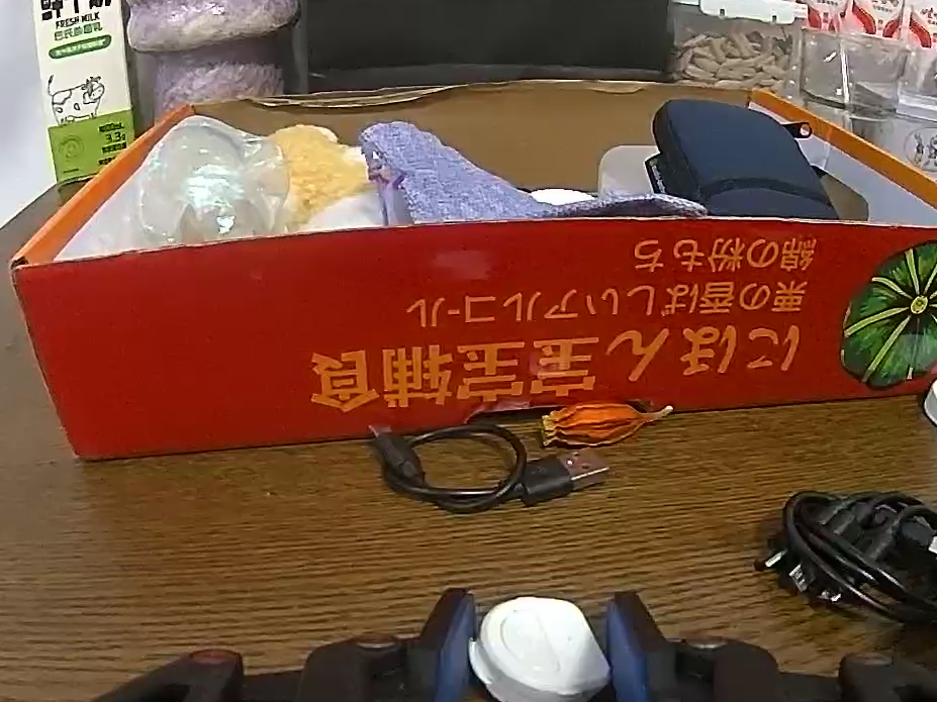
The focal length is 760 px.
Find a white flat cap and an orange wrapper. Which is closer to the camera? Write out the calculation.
White flat cap: at (541, 655), depth: about 15.4 cm
Orange wrapper: at (601, 422), depth: about 23.2 cm
Comparison: 15.4 < 23.2
Closer: white flat cap
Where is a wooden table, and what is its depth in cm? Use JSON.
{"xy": [45, 577], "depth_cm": 18.0}
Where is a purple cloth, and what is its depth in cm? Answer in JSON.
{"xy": [450, 183], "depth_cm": 27.8}
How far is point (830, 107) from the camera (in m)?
0.527
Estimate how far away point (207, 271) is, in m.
0.189
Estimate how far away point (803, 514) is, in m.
0.192
